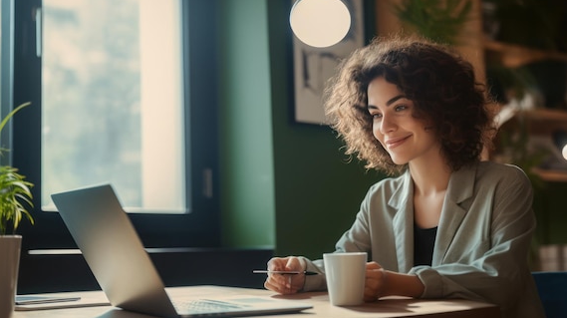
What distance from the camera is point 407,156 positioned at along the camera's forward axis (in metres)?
2.01

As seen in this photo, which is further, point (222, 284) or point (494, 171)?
point (222, 284)

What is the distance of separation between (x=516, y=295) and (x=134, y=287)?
2.54ft

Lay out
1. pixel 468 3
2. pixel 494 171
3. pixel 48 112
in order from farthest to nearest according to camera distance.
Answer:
pixel 468 3
pixel 48 112
pixel 494 171

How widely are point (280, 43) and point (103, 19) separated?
71 cm

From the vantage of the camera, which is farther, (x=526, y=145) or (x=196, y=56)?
(x=526, y=145)

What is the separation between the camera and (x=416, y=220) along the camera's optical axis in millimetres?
2029

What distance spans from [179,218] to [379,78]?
1.32 metres

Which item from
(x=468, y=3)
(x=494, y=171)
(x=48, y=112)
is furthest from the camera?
(x=468, y=3)

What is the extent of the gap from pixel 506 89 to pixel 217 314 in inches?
117

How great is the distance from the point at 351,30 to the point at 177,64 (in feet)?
2.53

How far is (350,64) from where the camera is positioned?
2284 millimetres

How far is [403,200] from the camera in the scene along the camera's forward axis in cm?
205

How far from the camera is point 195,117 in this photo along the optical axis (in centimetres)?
324

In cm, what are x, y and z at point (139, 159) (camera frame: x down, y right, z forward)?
(0, -58, 310)

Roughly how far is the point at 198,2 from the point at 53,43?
2.31 feet

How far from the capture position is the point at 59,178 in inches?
111

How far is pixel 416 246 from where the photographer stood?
2.01m

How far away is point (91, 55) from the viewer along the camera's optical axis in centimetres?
299

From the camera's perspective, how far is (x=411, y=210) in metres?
2.01

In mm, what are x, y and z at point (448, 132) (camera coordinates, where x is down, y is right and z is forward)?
(-72, 440, 2040)

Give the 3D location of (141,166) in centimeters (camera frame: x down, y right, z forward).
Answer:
(3, -57, 310)

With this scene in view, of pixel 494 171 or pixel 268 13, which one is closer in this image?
pixel 494 171
